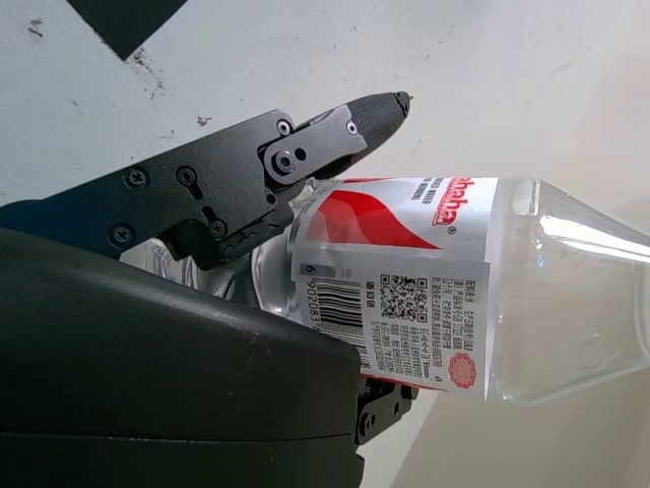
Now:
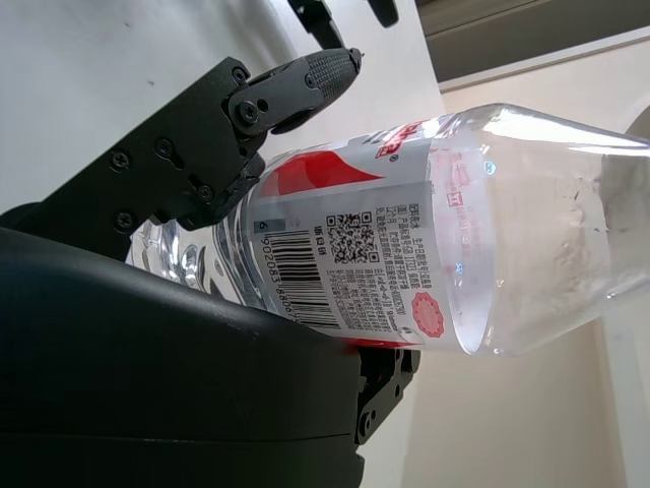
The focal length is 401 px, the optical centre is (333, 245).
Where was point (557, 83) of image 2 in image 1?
out of view
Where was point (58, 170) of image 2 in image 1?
out of view
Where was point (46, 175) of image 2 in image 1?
out of view
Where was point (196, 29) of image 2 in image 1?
out of view
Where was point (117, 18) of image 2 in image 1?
out of view
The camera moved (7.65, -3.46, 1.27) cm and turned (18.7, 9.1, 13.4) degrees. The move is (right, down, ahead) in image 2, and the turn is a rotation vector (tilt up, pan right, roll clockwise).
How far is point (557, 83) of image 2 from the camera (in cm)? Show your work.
Match in image 1: out of view, so can't triangulate
Depth ≈ 78.4 cm
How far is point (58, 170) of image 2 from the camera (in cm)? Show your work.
Match in image 1: out of view, so can't triangulate
Depth ≈ 19.1 cm
